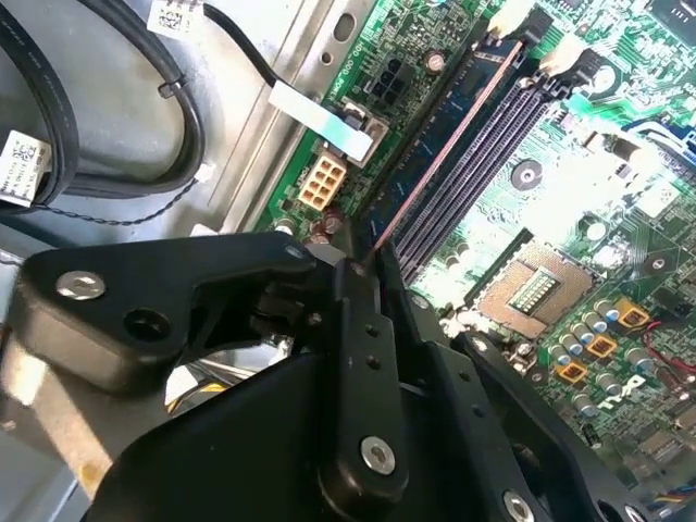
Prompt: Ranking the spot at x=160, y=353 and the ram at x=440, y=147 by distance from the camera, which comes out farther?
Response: the ram at x=440, y=147

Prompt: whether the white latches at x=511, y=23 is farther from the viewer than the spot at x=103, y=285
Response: yes

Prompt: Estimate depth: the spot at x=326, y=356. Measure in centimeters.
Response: around 8.9 centimeters

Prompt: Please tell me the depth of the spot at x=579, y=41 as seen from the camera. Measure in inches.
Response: around 4.9 inches

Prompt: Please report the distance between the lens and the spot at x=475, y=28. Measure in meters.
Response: around 0.137 meters

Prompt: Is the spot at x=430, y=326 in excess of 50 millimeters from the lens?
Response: yes

